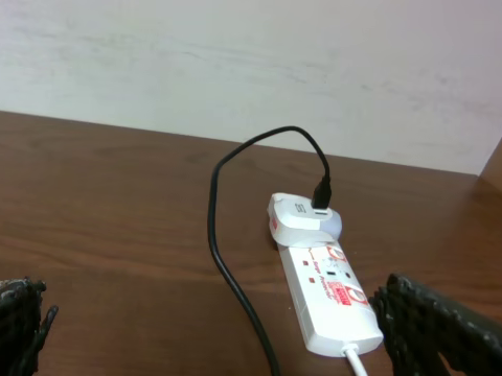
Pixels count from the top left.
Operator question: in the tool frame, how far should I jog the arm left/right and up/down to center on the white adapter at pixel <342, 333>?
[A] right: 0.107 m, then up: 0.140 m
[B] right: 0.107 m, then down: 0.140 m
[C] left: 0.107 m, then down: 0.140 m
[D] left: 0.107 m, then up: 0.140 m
[B] right: 0.107 m, then down: 0.140 m
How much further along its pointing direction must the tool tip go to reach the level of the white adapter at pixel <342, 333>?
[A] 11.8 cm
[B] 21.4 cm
[A] 11.8 cm
